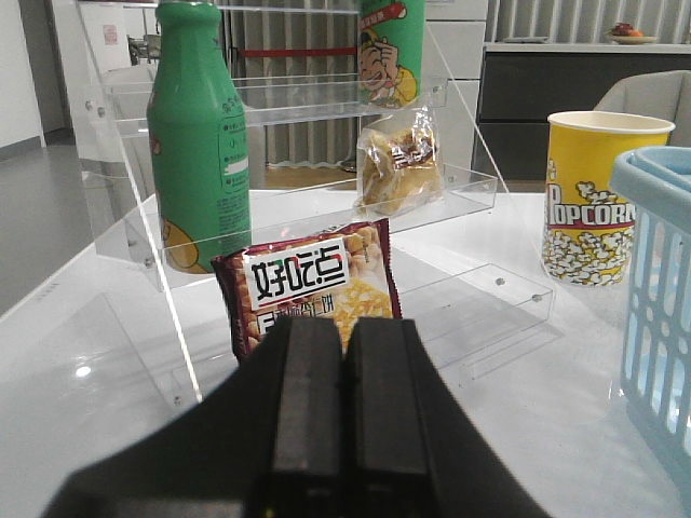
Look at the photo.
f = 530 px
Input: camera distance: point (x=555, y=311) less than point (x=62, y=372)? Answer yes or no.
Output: no
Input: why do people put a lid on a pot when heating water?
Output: A lid keeps heat in, so the water boils faster.
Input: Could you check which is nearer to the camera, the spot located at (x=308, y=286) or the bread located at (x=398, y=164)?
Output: the spot located at (x=308, y=286)
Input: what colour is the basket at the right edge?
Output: The basket is light blue.
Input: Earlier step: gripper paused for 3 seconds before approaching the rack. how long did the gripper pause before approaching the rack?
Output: 3 seconds
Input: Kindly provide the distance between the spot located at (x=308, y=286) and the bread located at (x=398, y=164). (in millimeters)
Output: 164 millimeters
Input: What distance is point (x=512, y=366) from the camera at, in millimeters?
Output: 453 millimeters
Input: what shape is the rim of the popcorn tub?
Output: The rim of the popcorn tub is round.
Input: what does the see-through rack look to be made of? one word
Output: Plastic
